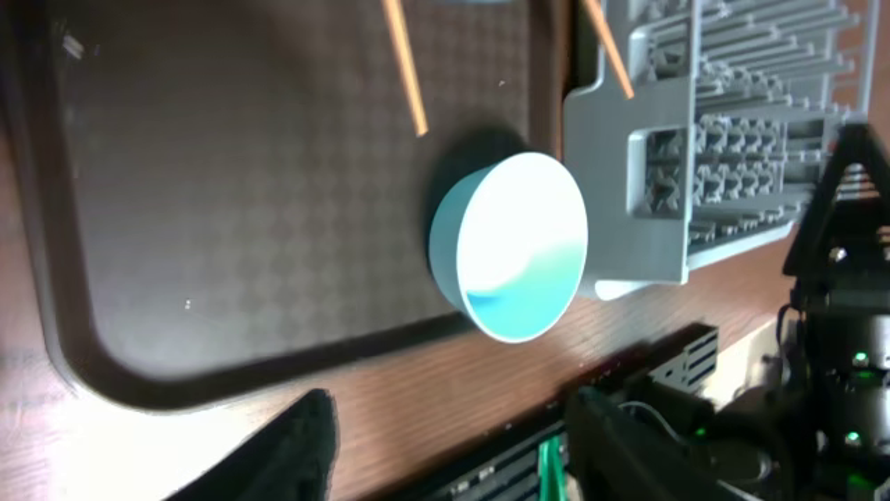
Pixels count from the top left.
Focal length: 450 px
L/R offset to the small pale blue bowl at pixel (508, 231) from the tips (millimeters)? About 45 mm to the right.
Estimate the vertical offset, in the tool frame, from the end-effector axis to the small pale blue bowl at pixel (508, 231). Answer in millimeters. Move the gripper 63 mm down.
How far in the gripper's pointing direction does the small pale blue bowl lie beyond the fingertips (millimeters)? Approximately 239 mm.
